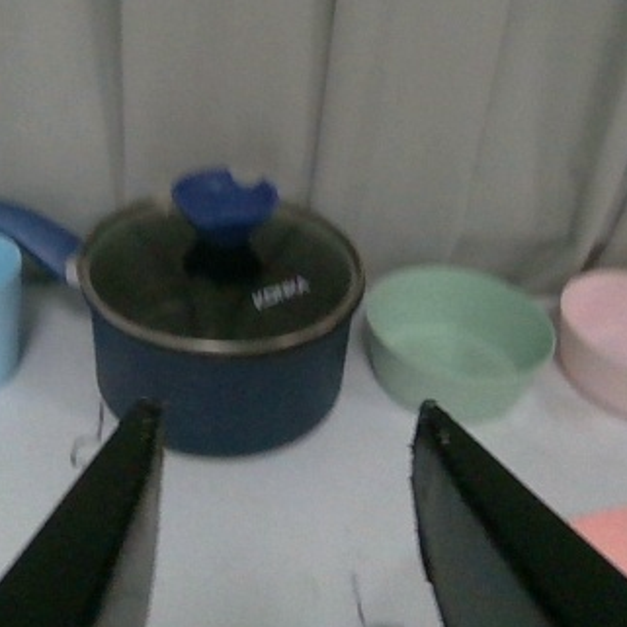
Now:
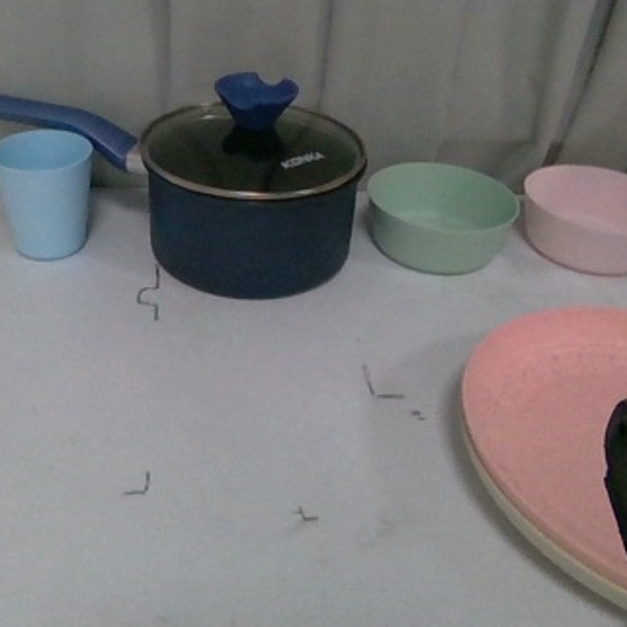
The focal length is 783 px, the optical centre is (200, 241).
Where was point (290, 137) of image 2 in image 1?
[267, 250]
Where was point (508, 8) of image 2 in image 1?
[546, 88]
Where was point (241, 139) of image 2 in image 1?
[204, 257]
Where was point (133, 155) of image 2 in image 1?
[73, 266]
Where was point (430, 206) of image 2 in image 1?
[443, 321]
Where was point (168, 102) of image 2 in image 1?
[124, 193]
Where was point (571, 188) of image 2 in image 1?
[620, 308]
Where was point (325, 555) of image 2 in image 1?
out of view
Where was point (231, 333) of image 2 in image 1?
[185, 514]
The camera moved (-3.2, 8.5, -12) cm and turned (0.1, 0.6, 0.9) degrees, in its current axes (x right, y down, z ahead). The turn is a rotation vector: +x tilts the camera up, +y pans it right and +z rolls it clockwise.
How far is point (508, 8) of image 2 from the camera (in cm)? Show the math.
Same point in image 1: (546, 88)
Lens distortion: small
Corrected for the turn = (546, 88) rotated by (-0.1, -0.6, -0.9) degrees = (534, 85)
Parallax in y = 85 - 8 = 77 px
Pixels from centre = 85 - 241 = -156 px
Depth = (focal length * move down - pixels from centre * move ahead) / parallax = (783 * 8.5 - (-156) * (-12)) / 77 = (6655.5 - 1872) / 77 = 4783.5 / 77 = 62.1 cm
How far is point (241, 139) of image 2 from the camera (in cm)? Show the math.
Same point in image 1: (204, 257)
Lens distortion: small
Corrected for the turn = (204, 257) rotated by (-0.1, -0.6, -0.9) degrees = (196, 258)
Parallax in y = 258 - 139 = 119 px
Pixels from centre = 258 - 241 = 17 px
Depth = (focal length * move down - pixels from centre * move ahead) / parallax = (783 * 8.5 - 17 * (-12)) / 119 = (6655.5 - (-204)) / 119 = 6859.5 / 119 = 57.6 cm
